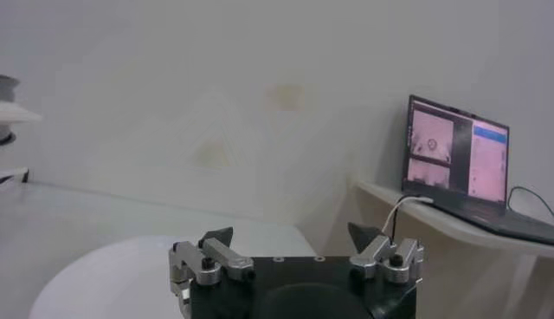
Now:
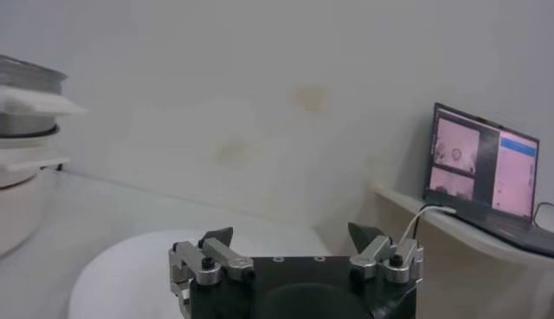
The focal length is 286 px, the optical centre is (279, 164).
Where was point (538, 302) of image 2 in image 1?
[515, 283]
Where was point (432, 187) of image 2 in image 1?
[410, 178]
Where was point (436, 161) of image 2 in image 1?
[413, 152]
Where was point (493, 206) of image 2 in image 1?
[469, 193]
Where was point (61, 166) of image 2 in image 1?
[26, 176]
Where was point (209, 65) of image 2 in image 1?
[180, 65]
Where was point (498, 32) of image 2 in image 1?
[465, 24]
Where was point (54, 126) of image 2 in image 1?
[10, 135]
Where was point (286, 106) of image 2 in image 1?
[262, 104]
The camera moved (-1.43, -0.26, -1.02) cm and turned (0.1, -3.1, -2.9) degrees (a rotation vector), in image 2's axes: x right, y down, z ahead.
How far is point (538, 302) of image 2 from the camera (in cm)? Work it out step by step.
Match in image 1: (515, 283)
Lens distortion: small
With the camera's turn undone = (515, 283) rotated by (-0.1, 3.1, 2.9) degrees = (536, 302)
Shift in x = 536 - 538 = -2 px, too small to triangulate
Estimated depth: about 89.6 cm
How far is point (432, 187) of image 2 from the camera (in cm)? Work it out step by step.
Match in image 1: (410, 178)
Lens distortion: small
With the camera's turn undone = (410, 178) rotated by (-0.1, 3.1, 2.9) degrees = (428, 186)
Shift in x = 428 - 432 = -4 px, too small to triangulate
Estimated depth: about 69.9 cm
